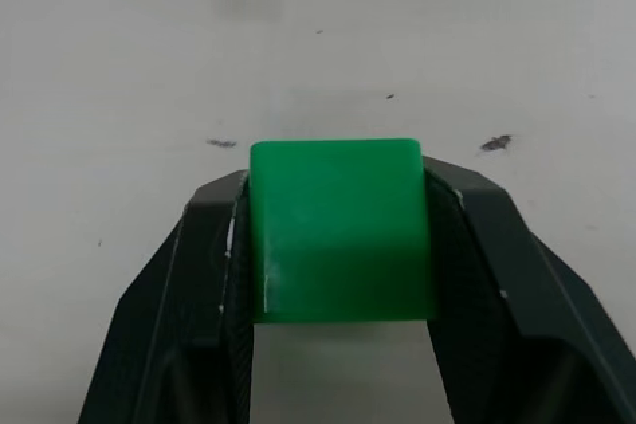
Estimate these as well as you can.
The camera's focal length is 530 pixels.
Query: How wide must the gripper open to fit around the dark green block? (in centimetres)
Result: 2.6 cm
